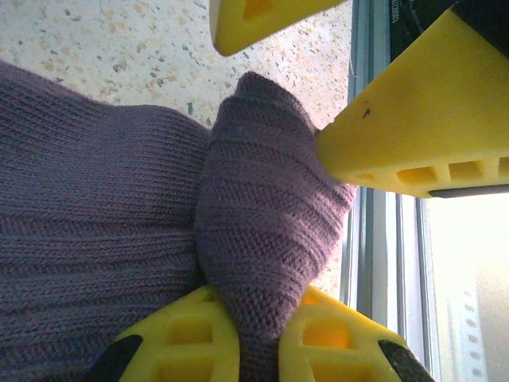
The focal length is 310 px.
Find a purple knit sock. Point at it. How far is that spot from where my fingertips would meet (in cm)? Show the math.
Where the fingertips would meet: pixel (258, 304), depth ≈ 9.3 cm
Purple knit sock: pixel (271, 210), depth ≈ 7.4 cm
Forward = object depth - fingertip depth = 7.4 - 9.3 = -1.9 cm
Right of the fingertips ≈ 0.3 cm
Down from the fingertips ≈ -2.9 cm
Straight-line distance = √(forward² + right² + down²) = √((-1.9)² + 0.3² + (-2.9)²) = 3.5 cm
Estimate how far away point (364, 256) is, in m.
0.181
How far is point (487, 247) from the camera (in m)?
0.303
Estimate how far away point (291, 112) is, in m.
0.087
